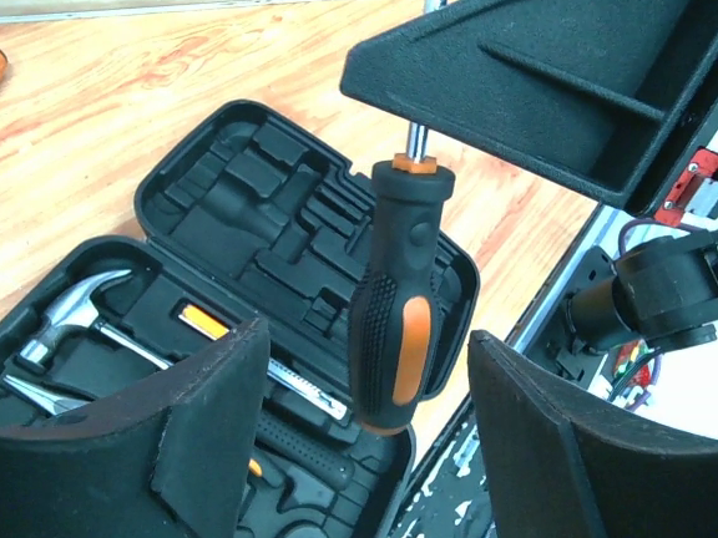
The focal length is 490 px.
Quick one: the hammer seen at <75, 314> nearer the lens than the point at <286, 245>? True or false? true
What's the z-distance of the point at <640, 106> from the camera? Somewhere near 117 mm.
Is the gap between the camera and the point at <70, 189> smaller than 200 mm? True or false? false
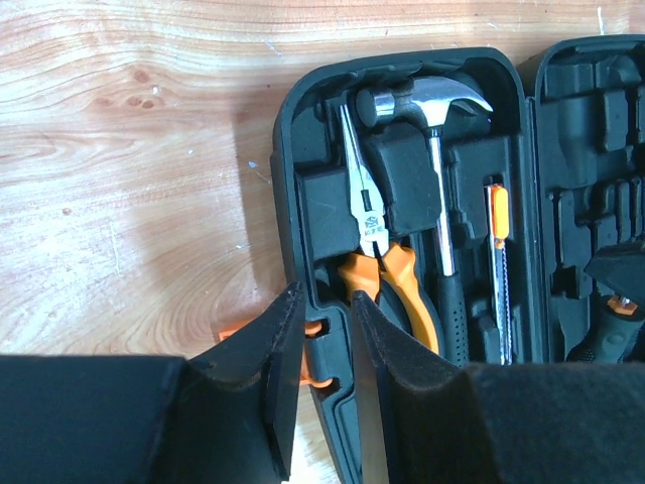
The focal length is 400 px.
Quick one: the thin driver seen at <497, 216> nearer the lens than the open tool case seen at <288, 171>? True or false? false
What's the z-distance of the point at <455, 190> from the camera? Somewhere near 209 mm.
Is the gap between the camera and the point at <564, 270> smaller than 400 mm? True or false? true
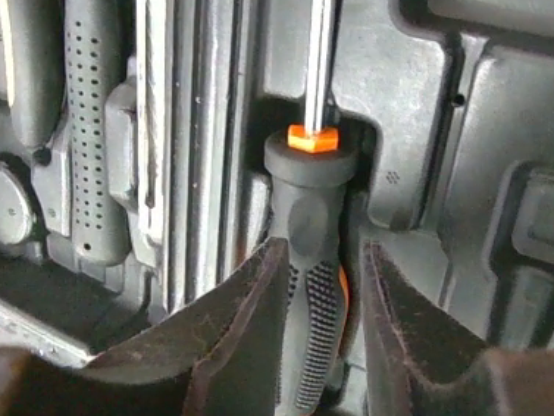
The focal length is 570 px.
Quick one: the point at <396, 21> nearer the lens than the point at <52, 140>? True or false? true
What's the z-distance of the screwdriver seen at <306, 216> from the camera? Somewhere near 151 mm.
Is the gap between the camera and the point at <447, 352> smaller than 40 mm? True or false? false
